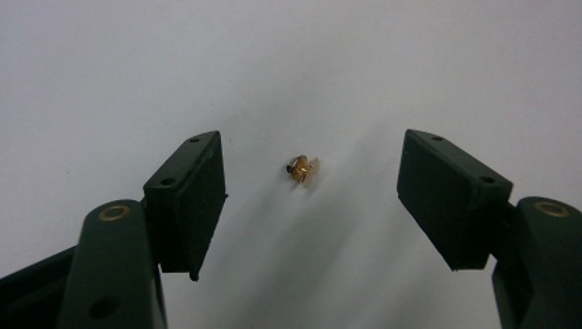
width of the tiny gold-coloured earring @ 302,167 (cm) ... 1.3
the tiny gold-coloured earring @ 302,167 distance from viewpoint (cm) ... 12.8
